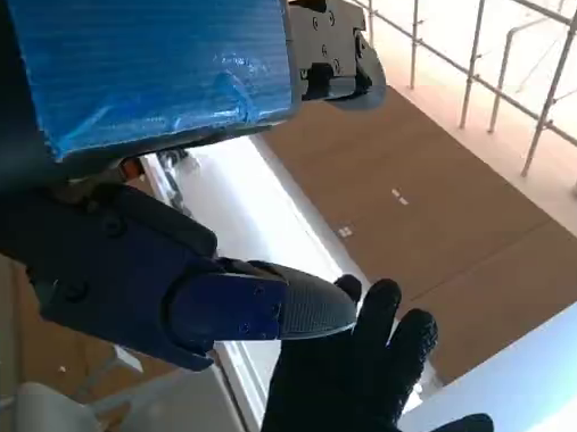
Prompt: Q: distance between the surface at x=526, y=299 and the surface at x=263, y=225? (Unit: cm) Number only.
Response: 139.5

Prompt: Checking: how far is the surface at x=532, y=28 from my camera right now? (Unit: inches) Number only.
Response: 95.8

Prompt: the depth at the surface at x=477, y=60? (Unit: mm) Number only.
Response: 2816

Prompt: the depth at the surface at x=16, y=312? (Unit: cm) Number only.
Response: 209.5

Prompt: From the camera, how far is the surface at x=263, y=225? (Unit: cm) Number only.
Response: 257.6

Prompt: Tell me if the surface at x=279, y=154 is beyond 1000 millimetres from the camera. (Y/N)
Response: Y

